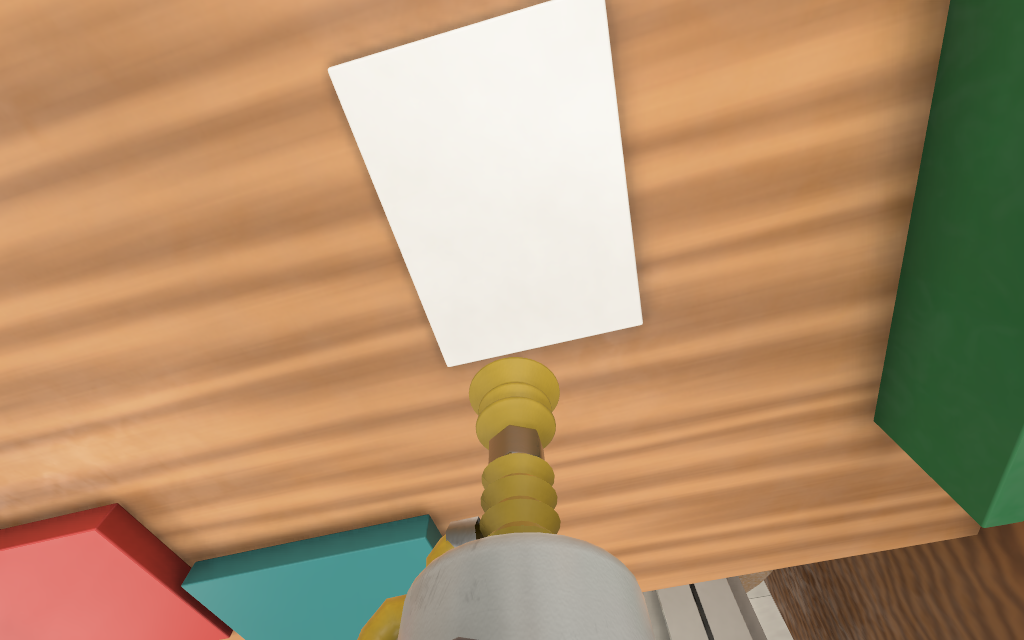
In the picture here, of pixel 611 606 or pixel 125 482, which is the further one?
pixel 125 482

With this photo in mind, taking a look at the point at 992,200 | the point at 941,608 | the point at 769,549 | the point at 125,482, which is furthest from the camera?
the point at 941,608

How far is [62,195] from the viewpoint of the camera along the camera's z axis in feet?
0.969

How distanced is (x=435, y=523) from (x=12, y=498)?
0.416 metres

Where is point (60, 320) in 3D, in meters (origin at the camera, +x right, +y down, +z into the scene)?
(-0.346, 0.000, 0.343)

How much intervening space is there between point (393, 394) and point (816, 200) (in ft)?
1.162

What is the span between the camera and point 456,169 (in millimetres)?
285

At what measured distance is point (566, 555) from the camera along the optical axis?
0.064 meters

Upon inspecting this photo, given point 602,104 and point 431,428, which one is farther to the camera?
point 431,428

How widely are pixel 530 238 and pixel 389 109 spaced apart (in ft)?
0.388

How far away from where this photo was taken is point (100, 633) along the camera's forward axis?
1.707ft

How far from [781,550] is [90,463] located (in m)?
0.728

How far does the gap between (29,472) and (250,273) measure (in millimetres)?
337

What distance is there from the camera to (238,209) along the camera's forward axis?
0.303 metres

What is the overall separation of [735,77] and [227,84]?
0.993ft

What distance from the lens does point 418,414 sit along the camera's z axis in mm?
400

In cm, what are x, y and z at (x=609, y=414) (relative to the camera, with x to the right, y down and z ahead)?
(8.8, 8.6, 40.5)

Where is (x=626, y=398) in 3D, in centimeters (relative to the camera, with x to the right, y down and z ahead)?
(10.1, 6.9, 39.6)

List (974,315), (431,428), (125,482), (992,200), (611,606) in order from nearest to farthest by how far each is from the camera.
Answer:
1. (611,606)
2. (992,200)
3. (974,315)
4. (431,428)
5. (125,482)

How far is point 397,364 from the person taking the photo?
14.62 inches

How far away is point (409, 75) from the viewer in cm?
25.8

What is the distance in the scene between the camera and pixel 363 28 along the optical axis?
0.252 m

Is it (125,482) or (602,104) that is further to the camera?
(125,482)
